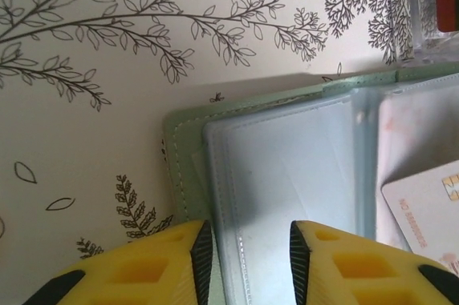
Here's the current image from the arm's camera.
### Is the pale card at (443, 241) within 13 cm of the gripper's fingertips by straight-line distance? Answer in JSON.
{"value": true}

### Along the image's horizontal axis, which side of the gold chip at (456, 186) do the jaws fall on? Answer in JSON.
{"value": "left"}

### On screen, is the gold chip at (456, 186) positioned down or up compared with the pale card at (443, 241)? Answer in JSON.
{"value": "up"}

